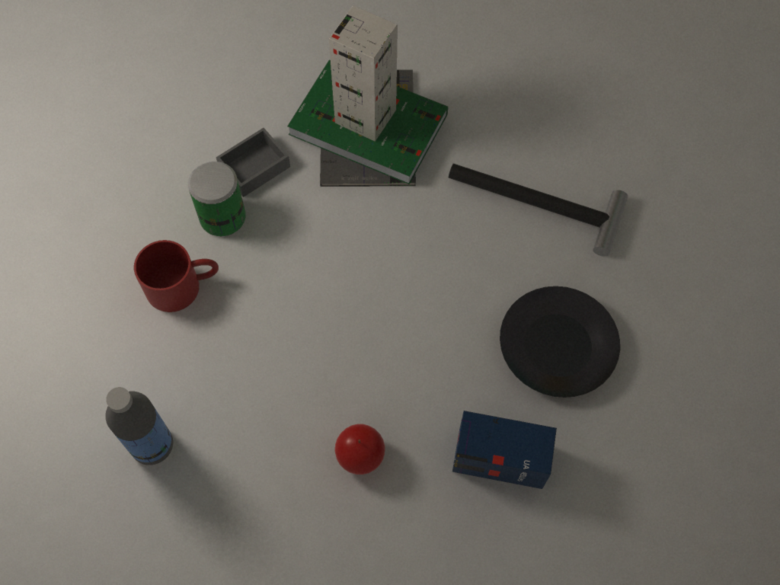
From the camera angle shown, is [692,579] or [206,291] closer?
[692,579]

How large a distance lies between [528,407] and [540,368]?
63mm

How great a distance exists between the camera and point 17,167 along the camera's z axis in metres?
1.617

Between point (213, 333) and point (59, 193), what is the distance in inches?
14.24

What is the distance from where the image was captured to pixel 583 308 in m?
1.500

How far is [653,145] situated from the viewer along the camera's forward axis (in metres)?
1.643

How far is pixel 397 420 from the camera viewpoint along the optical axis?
1.437m

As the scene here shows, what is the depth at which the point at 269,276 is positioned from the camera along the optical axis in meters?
1.535

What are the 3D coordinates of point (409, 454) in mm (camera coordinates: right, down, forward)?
(28, 231, 1415)

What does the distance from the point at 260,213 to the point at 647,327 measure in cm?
63.0

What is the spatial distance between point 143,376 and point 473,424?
0.494 meters

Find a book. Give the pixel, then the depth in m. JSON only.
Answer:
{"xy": [391, 143], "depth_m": 1.601}

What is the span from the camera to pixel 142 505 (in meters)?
1.381

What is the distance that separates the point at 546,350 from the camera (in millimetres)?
1481

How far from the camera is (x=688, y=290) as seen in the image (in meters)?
1.529

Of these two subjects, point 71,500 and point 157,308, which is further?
point 157,308

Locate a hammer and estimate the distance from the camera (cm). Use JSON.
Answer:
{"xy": [553, 204], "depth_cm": 156.6}

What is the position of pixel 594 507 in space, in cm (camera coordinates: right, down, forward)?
(28.6, 30.1, 138.4)
